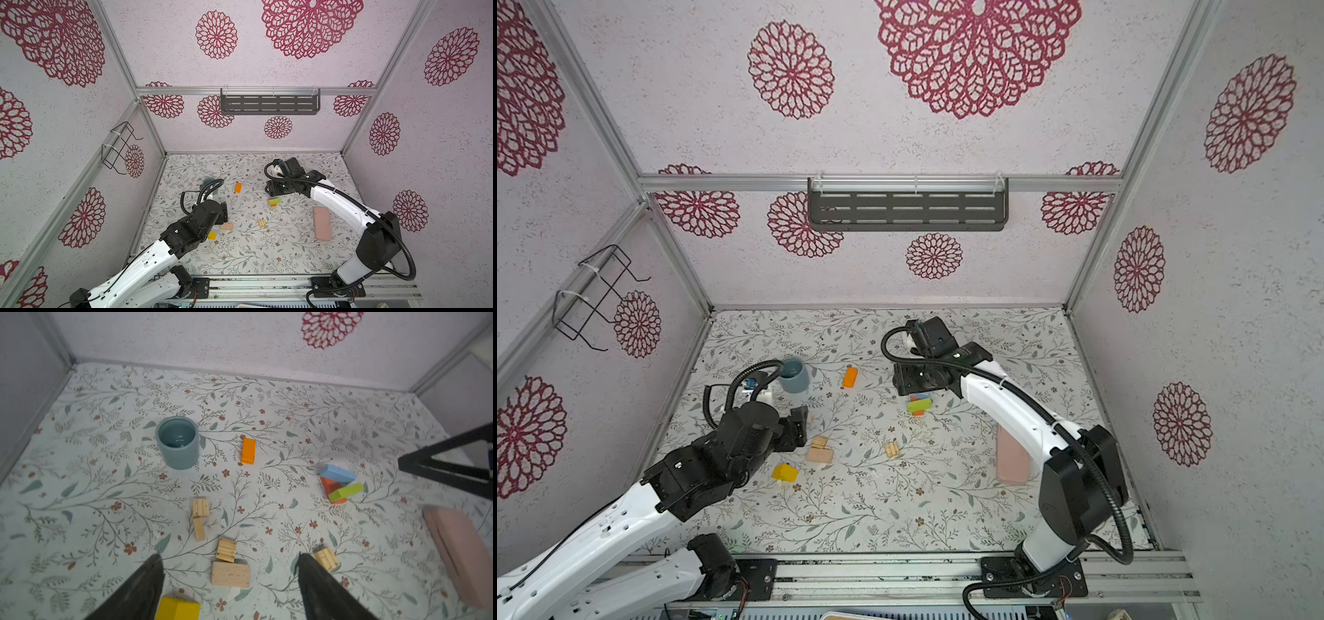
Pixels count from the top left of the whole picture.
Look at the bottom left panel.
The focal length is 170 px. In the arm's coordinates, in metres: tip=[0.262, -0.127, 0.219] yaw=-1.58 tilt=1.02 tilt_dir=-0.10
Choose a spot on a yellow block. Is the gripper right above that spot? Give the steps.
Yellow block: pixel (178, 608)
Spot straight below the gripper: (210, 573)
Error right in the image: about -0.042 m
Error up in the image: about -0.038 m
Image right, in the arm's axes = (cos(yaw), sin(yaw)) = (cos(-1.58), sin(-1.58)) = (-0.009, -1.000)
Image up, in the arm's axes = (-sin(yaw), cos(yaw)) = (1.000, -0.009)
Move = error right * image right + error up * image up = -0.042 * (-0.009, -1.000) + (-0.038) * (1.000, -0.009) = (-0.038, 0.042) m
Goal = tip + move = (0.262, -0.127) + (-0.038, 0.042) = (0.224, -0.085) m
Distance to move = sqrt((-0.038)^2 + 0.042^2) = 0.057 m
Lined up (within 0.02 m)? 0.057 >= 0.02, so no
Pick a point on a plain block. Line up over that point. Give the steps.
Plain block: pixel (231, 574)
Spot straight below the gripper: (210, 573)
Error right in the image: about 0.031 m
Error up in the image: about -0.003 m
Image right, in the arm's axes = (cos(yaw), sin(yaw)) = (cos(-1.58), sin(-1.58)) = (-0.009, -1.000)
Image up, in the arm's axes = (-sin(yaw), cos(yaw)) = (1.000, -0.009)
Move = error right * image right + error up * image up = 0.031 * (-0.009, -1.000) + (-0.003) * (1.000, -0.009) = (-0.003, -0.031) m
Goal = tip + move = (0.262, -0.127) + (-0.003, -0.031) = (0.259, -0.158) m
Distance to move = sqrt((-0.003)^2 + (-0.031)^2) = 0.031 m
Lined up already (within 0.02 m)? 0.031 >= 0.02, so no
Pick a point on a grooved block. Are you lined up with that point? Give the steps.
Grooved block: pixel (226, 550)
Spot straight below the gripper: (210, 573)
Error right in the image: about 0.023 m
Error up in the image: about 0.030 m
Image right, in the arm's axes = (cos(yaw), sin(yaw)) = (cos(-1.58), sin(-1.58)) = (-0.009, -1.000)
Image up, in the arm's axes = (-sin(yaw), cos(yaw)) = (1.000, -0.009)
Move = error right * image right + error up * image up = 0.023 * (-0.009, -1.000) + 0.030 * (1.000, -0.009) = (0.030, -0.023) m
Goal = tip + move = (0.262, -0.127) + (0.030, -0.023) = (0.292, -0.150) m
Distance to move = sqrt(0.030^2 + (-0.023)^2) = 0.038 m
Lined up (within 0.02 m)? 0.038 >= 0.02, so no
